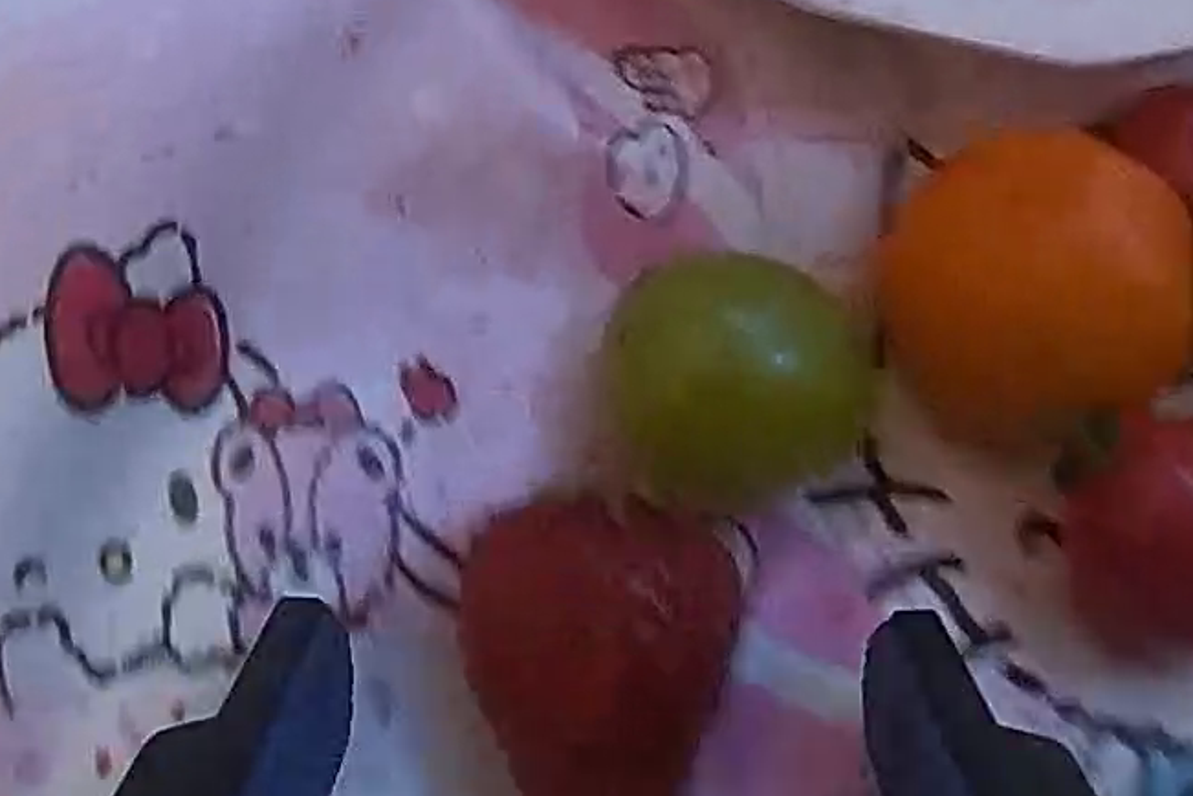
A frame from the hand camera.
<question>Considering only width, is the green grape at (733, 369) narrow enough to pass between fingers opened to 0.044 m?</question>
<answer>yep</answer>
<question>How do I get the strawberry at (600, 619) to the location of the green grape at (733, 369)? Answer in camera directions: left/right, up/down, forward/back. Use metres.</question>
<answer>0.015 m to the right, then 0.025 m up, then 0.020 m forward</answer>
